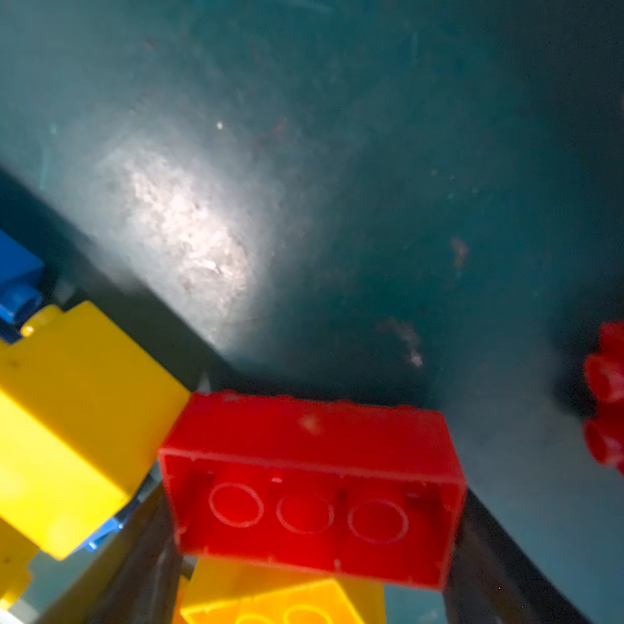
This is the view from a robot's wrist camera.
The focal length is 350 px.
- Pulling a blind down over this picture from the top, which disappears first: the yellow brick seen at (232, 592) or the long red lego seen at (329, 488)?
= the long red lego
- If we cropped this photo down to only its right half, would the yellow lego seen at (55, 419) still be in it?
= no
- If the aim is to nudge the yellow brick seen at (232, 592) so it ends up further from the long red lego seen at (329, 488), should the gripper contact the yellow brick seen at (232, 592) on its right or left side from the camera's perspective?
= right
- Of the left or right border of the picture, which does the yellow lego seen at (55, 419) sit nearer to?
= left
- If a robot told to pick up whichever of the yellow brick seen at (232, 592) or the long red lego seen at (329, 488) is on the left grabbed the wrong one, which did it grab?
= the long red lego
